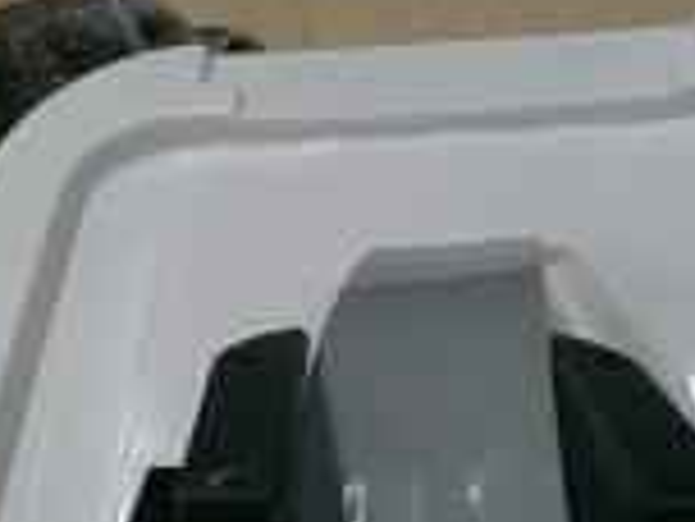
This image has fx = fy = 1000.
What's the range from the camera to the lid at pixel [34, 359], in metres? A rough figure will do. About 0.15m
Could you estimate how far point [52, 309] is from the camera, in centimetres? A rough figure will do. About 16cm
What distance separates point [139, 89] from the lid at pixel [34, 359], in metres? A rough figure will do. About 0.06m
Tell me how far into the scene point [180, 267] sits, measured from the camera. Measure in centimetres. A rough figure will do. About 17cm
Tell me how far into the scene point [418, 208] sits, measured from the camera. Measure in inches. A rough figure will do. About 7in
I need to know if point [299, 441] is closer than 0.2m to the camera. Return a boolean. True
